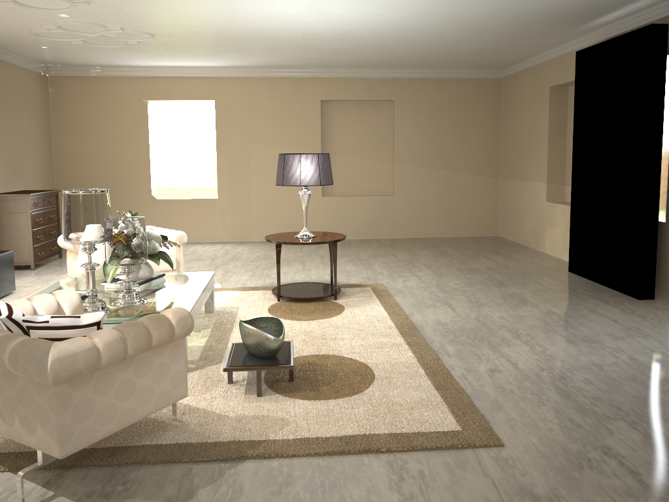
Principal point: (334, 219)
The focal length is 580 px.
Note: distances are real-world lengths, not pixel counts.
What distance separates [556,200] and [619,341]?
3.51m

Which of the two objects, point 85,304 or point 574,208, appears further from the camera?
point 574,208

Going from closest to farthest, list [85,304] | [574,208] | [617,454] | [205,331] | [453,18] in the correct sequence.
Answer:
[617,454]
[85,304]
[205,331]
[453,18]
[574,208]

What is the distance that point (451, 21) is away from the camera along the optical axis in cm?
521

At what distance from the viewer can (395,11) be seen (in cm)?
485

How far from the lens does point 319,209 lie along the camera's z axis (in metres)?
8.14

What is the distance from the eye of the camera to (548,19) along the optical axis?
519cm

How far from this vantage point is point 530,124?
7.26 m

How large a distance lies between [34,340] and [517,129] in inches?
269

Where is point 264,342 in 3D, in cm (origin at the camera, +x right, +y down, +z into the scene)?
(-34, 59, 280)

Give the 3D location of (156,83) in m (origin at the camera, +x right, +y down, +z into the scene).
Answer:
(-2.39, -1.84, 7.78)

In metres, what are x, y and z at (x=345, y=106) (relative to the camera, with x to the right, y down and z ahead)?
(0.15, -1.60, 8.15)

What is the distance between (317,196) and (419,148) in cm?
159

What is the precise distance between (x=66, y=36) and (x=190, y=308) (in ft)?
9.85

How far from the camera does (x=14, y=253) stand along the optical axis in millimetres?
6070

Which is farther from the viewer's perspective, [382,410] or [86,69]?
[86,69]

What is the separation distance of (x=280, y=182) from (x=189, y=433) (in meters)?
2.49

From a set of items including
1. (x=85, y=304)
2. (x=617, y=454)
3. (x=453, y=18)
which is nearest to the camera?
(x=617, y=454)

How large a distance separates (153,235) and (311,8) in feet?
7.46

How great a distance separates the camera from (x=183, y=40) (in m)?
5.97

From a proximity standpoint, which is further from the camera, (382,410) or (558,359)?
(558,359)

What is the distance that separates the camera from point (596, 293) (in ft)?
15.9

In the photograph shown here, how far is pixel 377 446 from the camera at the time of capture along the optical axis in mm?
2300
